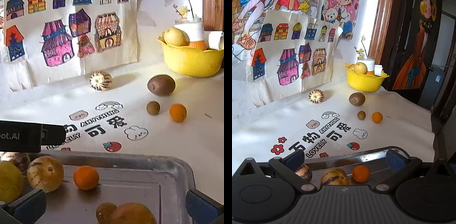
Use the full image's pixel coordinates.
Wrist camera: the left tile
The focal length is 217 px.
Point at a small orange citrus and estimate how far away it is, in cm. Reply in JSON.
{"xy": [86, 177], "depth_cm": 27.5}
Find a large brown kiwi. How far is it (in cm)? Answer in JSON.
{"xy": [161, 85], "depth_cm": 46.1}
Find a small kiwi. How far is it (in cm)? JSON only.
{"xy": [153, 107], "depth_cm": 41.8}
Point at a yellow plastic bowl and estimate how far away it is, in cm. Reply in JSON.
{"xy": [196, 61], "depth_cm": 50.2}
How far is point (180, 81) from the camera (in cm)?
54.4
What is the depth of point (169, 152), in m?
0.34
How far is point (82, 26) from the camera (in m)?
0.47
